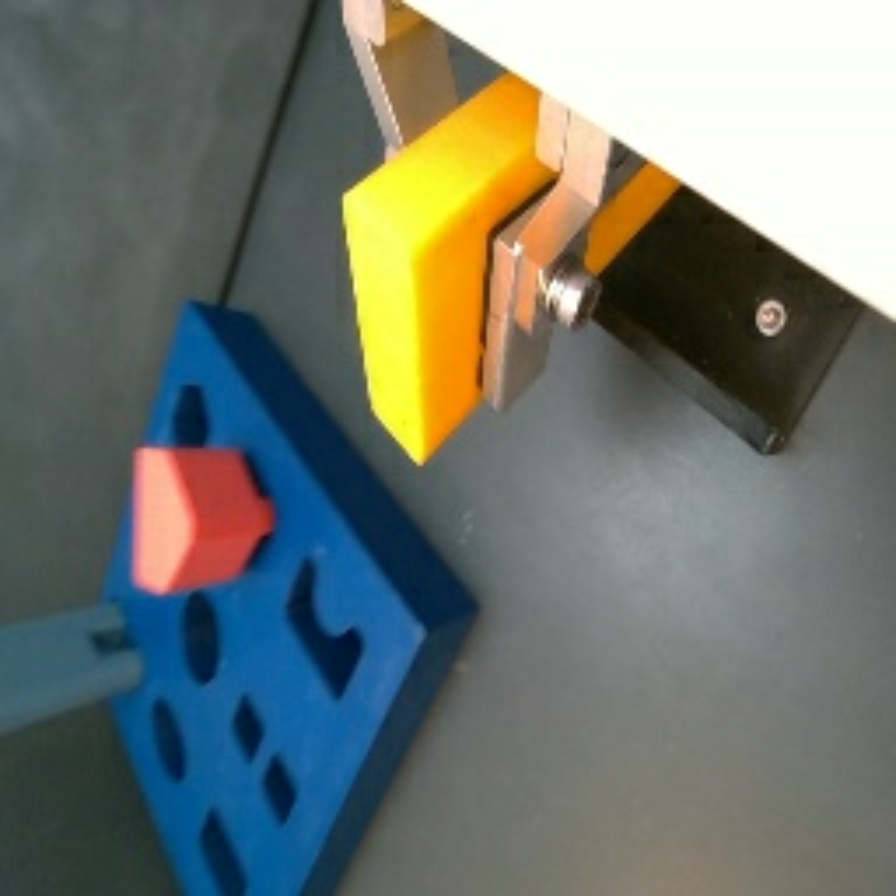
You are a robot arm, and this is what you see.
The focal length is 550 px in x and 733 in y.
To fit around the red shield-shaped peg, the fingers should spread 6.9 centimetres.
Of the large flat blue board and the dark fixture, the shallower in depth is the dark fixture.
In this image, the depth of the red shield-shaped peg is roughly 25.5 centimetres.
